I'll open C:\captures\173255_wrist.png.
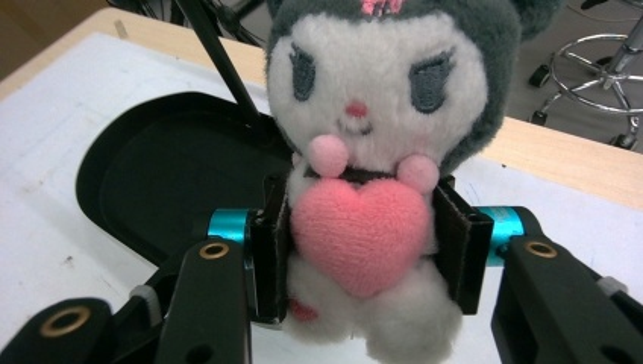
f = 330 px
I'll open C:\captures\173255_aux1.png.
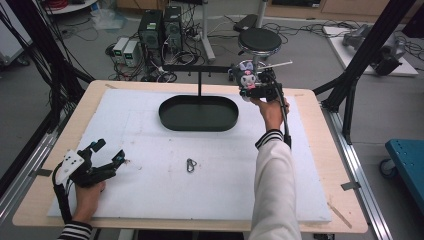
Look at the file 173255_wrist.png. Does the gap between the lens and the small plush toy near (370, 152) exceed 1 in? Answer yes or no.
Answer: yes
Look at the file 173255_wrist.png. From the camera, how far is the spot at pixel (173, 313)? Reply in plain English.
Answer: Around 2.0 in.
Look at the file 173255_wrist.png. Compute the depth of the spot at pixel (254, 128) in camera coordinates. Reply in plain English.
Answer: Somewhere near 12.1 in.
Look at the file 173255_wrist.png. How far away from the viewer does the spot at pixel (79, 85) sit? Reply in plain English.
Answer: It's 16.8 in away.
